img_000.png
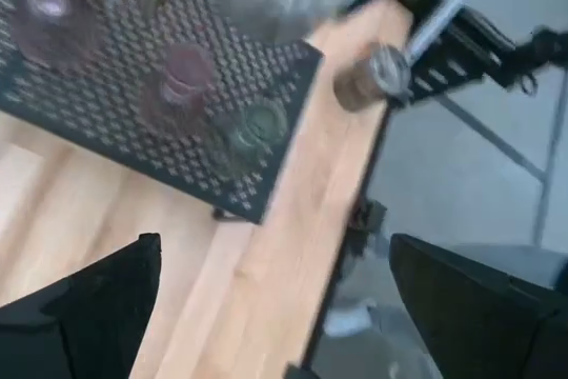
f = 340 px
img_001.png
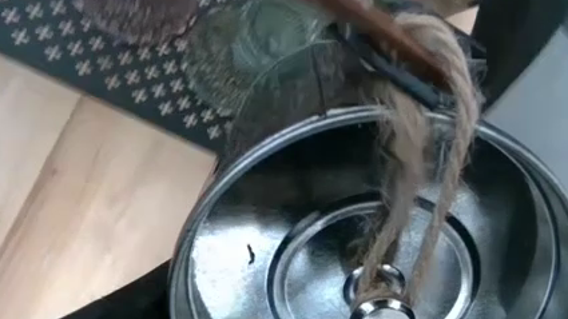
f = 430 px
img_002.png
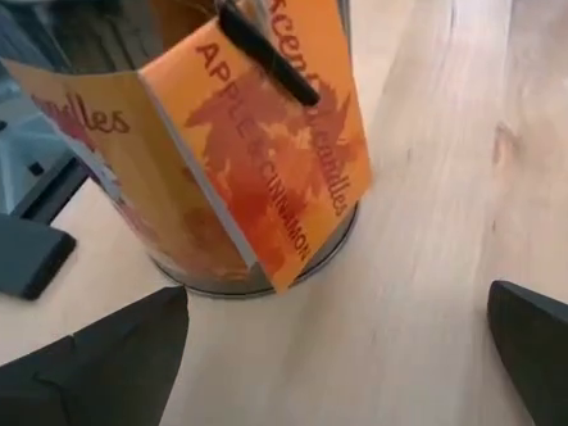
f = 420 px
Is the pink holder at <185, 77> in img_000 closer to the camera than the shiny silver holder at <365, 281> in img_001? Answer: nope
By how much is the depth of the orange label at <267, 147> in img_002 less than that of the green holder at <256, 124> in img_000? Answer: 7.7 inches
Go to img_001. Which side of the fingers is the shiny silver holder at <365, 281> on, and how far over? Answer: left by 0.1 inches
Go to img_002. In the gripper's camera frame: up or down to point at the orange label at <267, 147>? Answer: up
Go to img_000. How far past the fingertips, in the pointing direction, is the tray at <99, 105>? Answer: 8.6 inches
